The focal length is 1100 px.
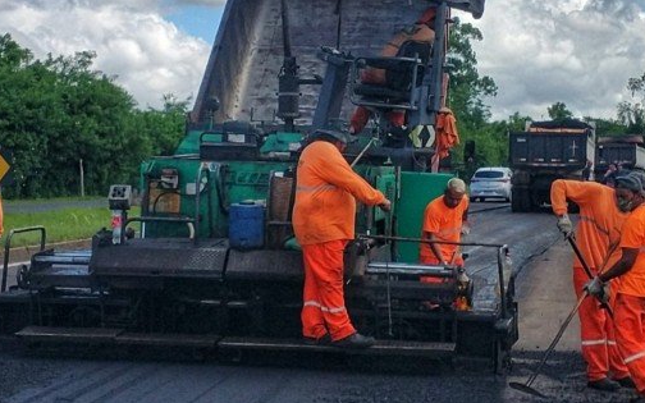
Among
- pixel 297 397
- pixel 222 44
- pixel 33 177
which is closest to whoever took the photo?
pixel 297 397

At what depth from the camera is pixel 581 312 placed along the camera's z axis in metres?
7.63

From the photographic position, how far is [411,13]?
10364 millimetres

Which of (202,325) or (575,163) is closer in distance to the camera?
(202,325)

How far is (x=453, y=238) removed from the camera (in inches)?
369

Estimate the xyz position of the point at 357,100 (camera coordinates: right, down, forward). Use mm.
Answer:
(303, -871, 9441)

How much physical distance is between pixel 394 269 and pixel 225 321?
4.25 feet

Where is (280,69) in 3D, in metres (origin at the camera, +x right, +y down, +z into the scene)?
(-0.41, -1.28, 10.67)

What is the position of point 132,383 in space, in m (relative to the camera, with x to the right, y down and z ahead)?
(-1.22, 1.17, 7.13)

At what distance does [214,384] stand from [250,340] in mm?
476

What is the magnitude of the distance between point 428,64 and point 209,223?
2.58 meters

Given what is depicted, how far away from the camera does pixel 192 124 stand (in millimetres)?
9619

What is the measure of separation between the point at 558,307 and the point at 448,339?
4425 millimetres

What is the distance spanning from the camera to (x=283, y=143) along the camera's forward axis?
860 cm

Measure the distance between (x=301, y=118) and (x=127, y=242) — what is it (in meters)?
2.43

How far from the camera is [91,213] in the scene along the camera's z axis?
26451 millimetres

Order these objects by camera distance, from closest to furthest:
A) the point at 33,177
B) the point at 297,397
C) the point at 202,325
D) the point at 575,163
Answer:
the point at 297,397 → the point at 202,325 → the point at 575,163 → the point at 33,177

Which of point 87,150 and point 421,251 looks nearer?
point 421,251

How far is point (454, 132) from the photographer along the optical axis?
10054 mm

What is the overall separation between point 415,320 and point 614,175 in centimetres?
194

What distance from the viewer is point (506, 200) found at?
38415 mm

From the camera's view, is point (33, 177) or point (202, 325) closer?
point (202, 325)

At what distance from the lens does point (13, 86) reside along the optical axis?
137ft
